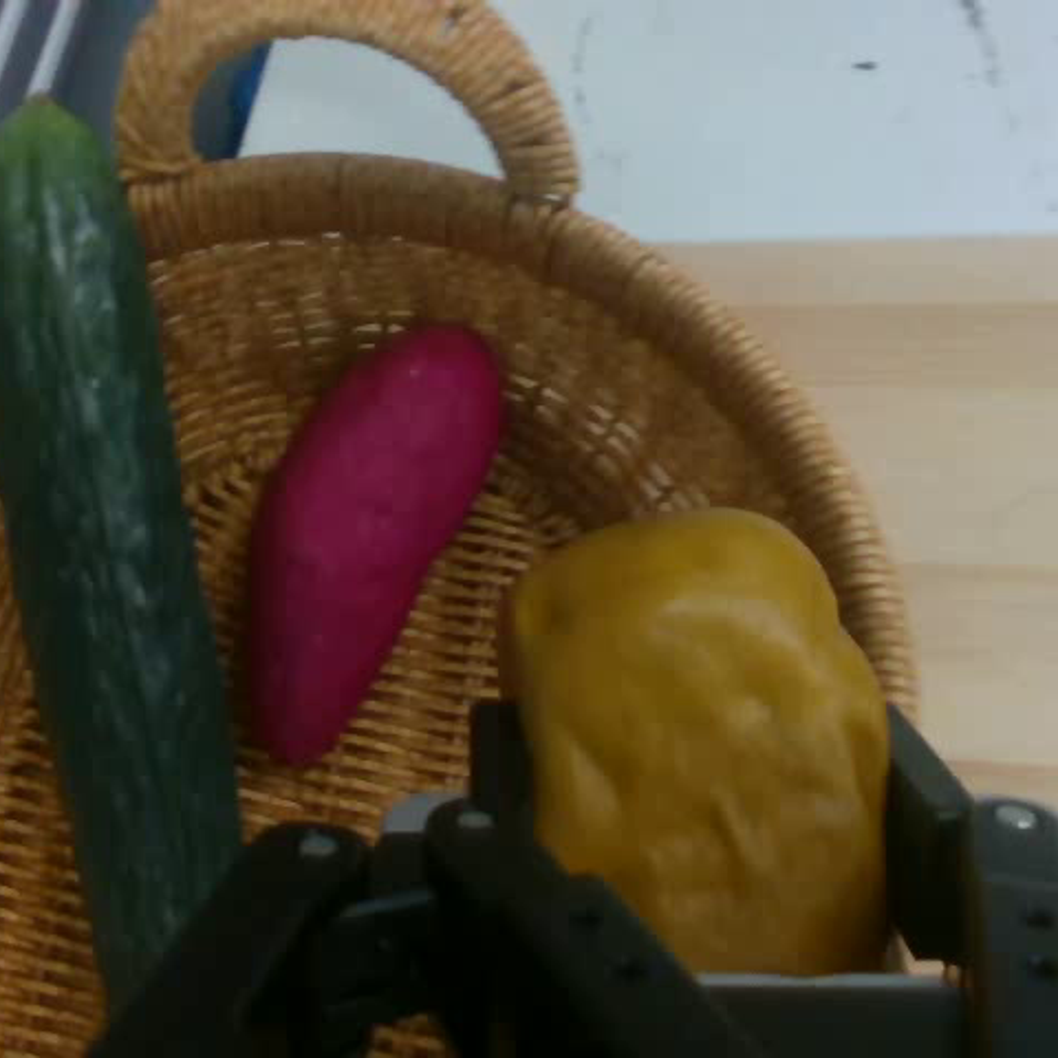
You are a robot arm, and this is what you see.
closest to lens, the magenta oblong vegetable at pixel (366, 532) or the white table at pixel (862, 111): magenta oblong vegetable
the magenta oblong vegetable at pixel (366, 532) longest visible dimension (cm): 10.3
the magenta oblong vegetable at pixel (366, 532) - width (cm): 4.4
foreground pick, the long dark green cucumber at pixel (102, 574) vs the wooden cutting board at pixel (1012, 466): long dark green cucumber
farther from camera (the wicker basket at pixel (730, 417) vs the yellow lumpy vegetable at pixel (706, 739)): wicker basket
